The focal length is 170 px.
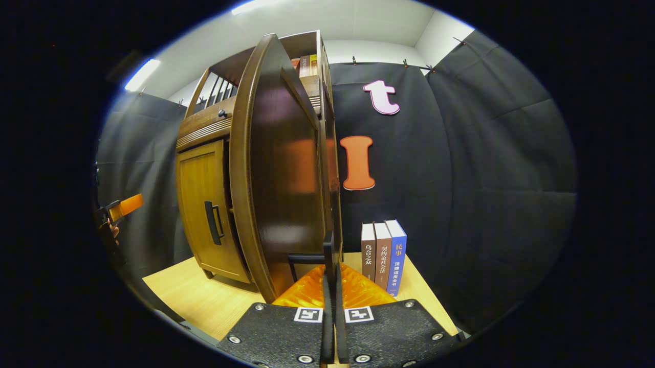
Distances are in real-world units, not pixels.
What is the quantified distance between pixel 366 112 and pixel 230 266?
3.372 ft

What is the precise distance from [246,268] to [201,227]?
0.736 ft

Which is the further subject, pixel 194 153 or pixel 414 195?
pixel 414 195

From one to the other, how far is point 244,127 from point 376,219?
0.83 metres

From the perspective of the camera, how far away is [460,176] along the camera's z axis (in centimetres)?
72.4

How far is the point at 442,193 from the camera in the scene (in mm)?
785

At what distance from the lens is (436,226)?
794 mm

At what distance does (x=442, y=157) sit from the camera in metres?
0.78

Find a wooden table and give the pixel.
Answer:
(205, 301)

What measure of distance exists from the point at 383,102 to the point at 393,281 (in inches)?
38.64

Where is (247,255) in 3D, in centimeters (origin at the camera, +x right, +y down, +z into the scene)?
(-5.9, 5.4, 9.7)

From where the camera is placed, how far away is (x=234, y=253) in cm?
41.1

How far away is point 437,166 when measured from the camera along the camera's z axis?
0.78 m

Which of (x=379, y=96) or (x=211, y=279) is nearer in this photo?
(x=211, y=279)

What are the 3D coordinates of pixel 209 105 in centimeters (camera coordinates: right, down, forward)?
(-60.4, -47.4, 55.7)

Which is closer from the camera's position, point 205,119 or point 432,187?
point 205,119

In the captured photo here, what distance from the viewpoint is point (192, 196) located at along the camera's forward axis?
416 mm

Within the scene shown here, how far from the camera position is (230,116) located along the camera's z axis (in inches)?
14.62
